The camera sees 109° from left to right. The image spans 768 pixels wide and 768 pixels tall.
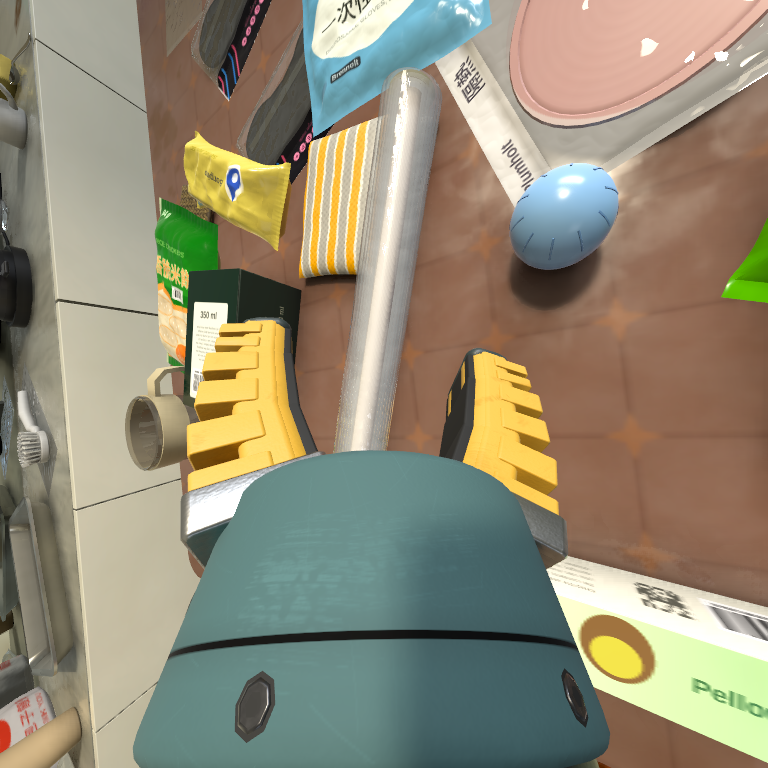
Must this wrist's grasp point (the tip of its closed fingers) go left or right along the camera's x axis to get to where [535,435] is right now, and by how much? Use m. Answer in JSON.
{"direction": "right", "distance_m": 0.048}

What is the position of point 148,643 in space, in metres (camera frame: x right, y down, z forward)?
(-0.500, 0.551, 0.574)

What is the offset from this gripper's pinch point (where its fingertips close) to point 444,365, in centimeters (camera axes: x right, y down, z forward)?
(5.5, -1.2, 11.7)

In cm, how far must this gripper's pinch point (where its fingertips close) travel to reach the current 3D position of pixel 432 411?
13.6

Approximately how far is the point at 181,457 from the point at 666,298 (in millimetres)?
449

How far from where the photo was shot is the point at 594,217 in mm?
144

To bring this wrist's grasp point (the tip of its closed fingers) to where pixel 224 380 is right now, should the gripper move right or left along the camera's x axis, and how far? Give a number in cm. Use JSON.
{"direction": "left", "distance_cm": 4.2}

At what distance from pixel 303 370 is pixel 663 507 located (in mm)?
322

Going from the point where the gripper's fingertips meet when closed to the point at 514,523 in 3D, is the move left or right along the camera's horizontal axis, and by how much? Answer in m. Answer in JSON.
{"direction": "right", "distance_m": 0.025}

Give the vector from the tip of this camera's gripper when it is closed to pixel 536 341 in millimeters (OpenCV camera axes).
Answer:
(116, -27, 83)

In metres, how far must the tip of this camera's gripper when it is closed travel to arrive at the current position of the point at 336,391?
0.184

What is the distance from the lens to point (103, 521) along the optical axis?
1.757 feet

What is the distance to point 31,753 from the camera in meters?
0.484

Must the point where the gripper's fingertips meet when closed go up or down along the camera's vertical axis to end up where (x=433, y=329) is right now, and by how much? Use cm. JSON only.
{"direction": "up", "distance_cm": 4.4}

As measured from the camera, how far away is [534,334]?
202mm

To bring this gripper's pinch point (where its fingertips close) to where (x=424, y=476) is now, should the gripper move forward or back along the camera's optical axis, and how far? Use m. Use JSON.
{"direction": "back", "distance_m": 0.075}

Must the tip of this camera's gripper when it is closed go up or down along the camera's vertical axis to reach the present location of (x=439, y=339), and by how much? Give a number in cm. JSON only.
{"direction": "up", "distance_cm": 3.5}

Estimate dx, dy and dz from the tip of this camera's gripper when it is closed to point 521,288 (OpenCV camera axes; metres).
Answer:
(0.107, -0.068, 0.086)

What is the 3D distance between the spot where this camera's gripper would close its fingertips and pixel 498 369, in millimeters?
49

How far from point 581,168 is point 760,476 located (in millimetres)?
197
